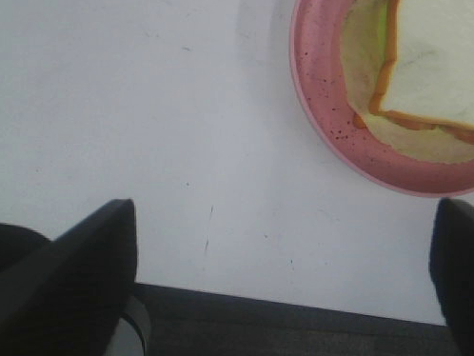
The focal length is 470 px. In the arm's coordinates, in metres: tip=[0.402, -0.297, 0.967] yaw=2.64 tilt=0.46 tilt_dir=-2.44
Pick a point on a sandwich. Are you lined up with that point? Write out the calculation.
Sandwich: pixel (455, 38)
Where the gripper would land: (223, 172)
Gap right in the picture: about 0.154 m
Gap up in the picture: about 0.094 m
Picture right, in the arm's axes = (cos(yaw), sin(yaw)) = (cos(2.64), sin(2.64)) = (-0.877, 0.481)
Picture up, in the arm's axes = (-sin(yaw), cos(yaw)) = (-0.481, -0.877)
Move = gap right * picture right + gap up * picture up = 0.154 * (-0.877, 0.481) + 0.094 * (-0.481, -0.877) = (-0.180, -0.008) m
Goal = tip + move = (0.402, -0.297) + (-0.180, -0.008) = (0.222, -0.305) m
Distance to move = sqrt((-0.180)^2 + (-0.008)^2) = 0.180 m
Lined up (within 0.02 m)? 0.180 >= 0.02, so no
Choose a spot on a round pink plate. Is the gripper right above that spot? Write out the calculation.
Round pink plate: pixel (320, 44)
Where the gripper would land: (223, 172)
Gap right in the picture: about 0.072 m
Gap up in the picture: about 0.097 m
Picture right, in the arm's axes = (cos(yaw), sin(yaw)) = (cos(2.64), sin(2.64)) = (-0.877, 0.481)
Picture up, in the arm's axes = (-sin(yaw), cos(yaw)) = (-0.481, -0.877)
Move = gap right * picture right + gap up * picture up = 0.072 * (-0.877, 0.481) + 0.097 * (-0.481, -0.877) = (-0.110, -0.050) m
Goal = tip + move = (0.402, -0.297) + (-0.110, -0.050) = (0.292, -0.347) m
Distance to move = sqrt((-0.110)^2 + (-0.050)^2) = 0.121 m
Lined up (within 0.02 m)? 0.121 >= 0.02, so no
